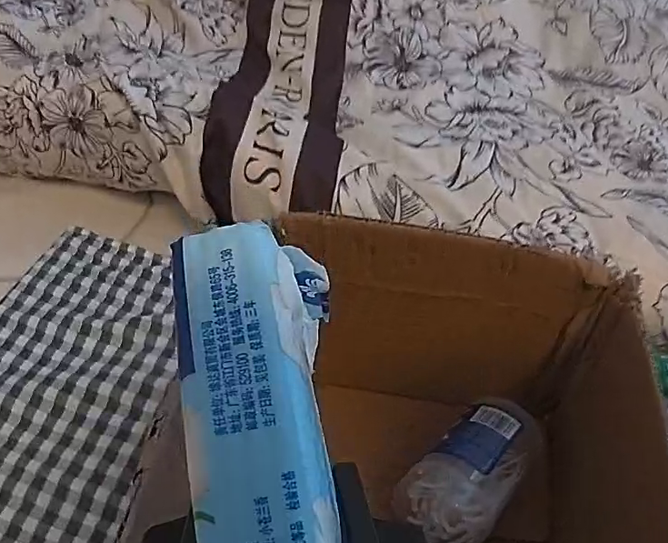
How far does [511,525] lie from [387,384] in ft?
0.444

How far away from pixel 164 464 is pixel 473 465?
180 millimetres

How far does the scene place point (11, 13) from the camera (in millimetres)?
530

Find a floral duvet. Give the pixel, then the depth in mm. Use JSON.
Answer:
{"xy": [478, 60], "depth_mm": 637}

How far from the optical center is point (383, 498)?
0.344 m

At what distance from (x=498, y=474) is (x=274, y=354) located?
0.863 feet

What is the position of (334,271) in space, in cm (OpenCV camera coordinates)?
(0.0, 0.0, 34.8)

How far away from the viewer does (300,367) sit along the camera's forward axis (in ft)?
0.278

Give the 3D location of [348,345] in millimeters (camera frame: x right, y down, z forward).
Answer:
(10, 51, 385)

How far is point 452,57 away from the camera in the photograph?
63.8cm

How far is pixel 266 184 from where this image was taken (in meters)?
0.475

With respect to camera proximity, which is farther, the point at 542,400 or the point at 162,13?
the point at 162,13

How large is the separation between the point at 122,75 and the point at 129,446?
0.340m

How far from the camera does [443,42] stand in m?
0.639

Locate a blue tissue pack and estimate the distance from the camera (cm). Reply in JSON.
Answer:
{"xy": [252, 433], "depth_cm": 7.8}

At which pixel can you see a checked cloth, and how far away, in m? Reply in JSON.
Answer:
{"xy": [24, 407], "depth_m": 0.366}

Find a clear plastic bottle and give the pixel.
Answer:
(470, 468)

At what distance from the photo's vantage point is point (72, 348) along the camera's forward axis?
41.5cm

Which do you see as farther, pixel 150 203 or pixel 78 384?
pixel 150 203

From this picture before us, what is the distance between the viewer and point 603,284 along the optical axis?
0.309 meters

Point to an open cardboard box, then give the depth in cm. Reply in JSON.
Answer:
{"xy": [652, 468], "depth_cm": 22.7}

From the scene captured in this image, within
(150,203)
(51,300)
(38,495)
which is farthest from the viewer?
(150,203)
